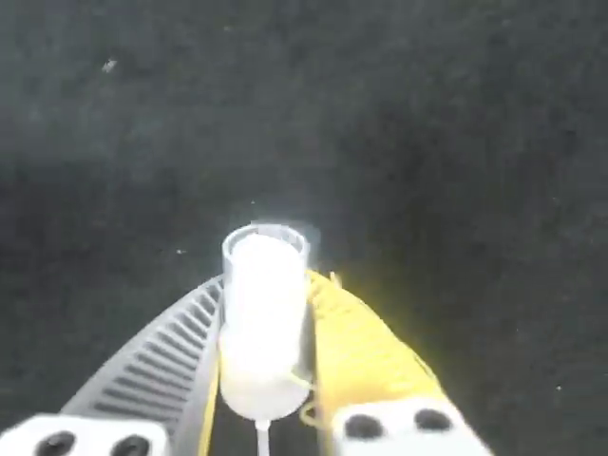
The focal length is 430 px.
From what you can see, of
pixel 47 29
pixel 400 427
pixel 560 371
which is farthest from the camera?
pixel 560 371

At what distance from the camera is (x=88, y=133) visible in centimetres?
11.1

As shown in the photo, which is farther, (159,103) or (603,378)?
(603,378)

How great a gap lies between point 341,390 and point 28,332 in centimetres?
9.9

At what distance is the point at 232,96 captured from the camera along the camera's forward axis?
0.111m

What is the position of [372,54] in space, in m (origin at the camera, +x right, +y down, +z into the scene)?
(0.020, -0.043, 0.111)

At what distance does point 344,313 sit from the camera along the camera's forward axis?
111 millimetres

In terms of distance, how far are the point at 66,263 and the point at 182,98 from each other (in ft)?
0.190

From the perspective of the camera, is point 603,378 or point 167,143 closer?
point 167,143

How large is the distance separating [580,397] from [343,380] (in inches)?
4.75

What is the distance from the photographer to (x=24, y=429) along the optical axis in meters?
0.070

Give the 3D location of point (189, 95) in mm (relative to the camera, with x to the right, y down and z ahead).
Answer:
(-26, -32, 110)

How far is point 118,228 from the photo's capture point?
0.121m

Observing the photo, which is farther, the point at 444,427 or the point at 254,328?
the point at 254,328

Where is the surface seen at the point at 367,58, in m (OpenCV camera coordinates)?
(0.019, -0.042, 0.111)

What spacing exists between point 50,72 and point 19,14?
0.014 meters

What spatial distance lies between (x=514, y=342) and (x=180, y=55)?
0.137 metres

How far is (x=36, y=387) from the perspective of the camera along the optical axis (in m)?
0.138

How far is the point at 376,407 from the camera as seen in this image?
79 millimetres

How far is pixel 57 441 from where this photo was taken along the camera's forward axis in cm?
7.0

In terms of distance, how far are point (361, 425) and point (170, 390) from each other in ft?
0.125

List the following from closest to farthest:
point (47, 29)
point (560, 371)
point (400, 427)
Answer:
1. point (400, 427)
2. point (47, 29)
3. point (560, 371)

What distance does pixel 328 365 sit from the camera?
0.312ft
